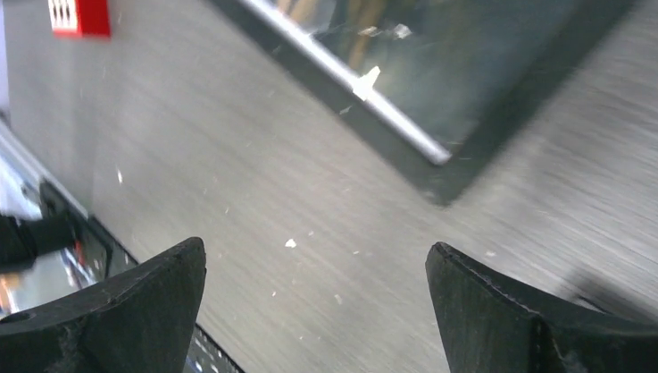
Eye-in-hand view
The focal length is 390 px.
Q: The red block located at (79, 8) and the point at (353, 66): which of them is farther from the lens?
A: The more distant is the red block located at (79, 8).
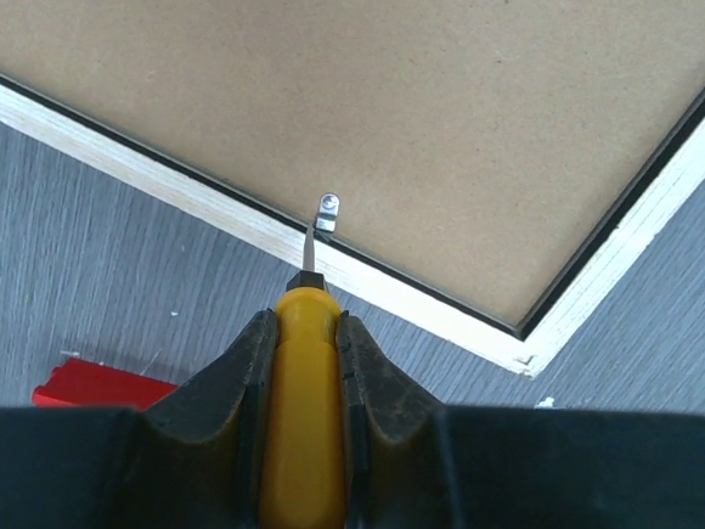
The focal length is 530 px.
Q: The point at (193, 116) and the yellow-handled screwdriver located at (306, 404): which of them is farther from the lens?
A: The more distant is the point at (193, 116).
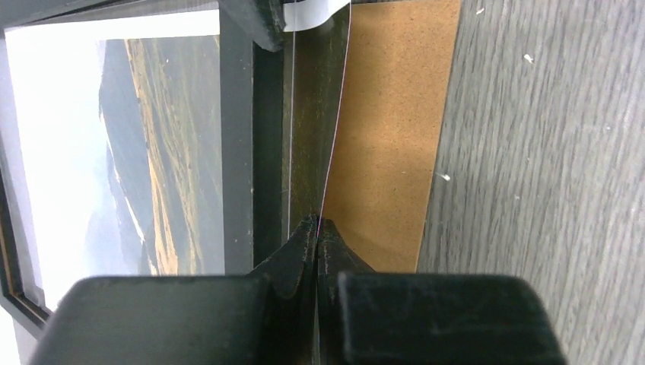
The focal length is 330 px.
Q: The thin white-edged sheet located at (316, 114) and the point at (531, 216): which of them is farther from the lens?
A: The more distant is the thin white-edged sheet located at (316, 114).
